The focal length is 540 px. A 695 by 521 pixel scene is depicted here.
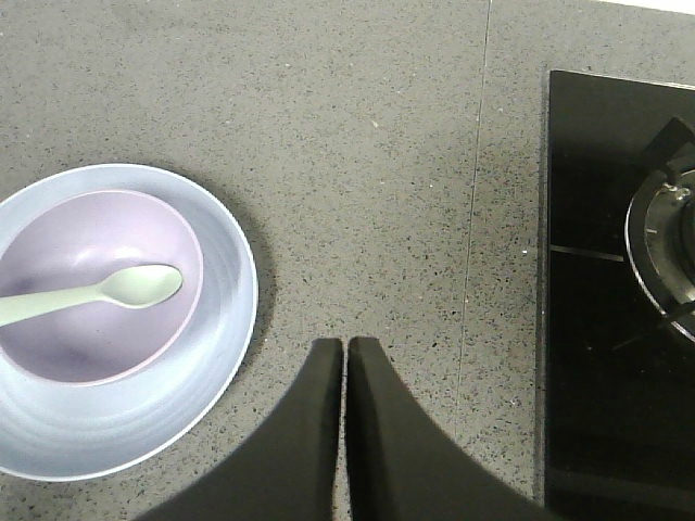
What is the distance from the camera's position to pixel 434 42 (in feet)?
1.73

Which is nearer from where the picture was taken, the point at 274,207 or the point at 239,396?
the point at 239,396

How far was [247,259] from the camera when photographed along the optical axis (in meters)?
0.39

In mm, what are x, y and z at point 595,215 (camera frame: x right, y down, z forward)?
(197, -23, 438)

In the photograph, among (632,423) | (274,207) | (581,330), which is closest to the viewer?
(632,423)

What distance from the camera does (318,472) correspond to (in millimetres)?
68

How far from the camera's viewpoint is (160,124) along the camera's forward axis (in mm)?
468

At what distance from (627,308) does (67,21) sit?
558mm

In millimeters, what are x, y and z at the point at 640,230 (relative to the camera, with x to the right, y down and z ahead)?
(225, -10, 425)

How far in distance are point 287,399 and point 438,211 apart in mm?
364

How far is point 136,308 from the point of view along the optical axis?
1.245 ft

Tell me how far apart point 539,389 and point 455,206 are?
15.3 centimetres

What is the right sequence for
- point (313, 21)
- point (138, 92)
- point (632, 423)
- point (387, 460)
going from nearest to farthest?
point (387, 460), point (632, 423), point (138, 92), point (313, 21)

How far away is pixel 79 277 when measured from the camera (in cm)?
39.1

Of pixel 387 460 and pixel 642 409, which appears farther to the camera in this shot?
pixel 642 409

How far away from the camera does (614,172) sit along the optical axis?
1.501 ft

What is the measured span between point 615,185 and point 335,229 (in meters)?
0.23

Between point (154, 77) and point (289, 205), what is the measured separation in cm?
18.5

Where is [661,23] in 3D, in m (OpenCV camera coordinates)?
(0.312, -0.223, 0.549)

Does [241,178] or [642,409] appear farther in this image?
[241,178]

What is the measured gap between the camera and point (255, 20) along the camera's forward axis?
0.53m

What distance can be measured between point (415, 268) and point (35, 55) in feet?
1.32

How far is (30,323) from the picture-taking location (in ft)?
1.15
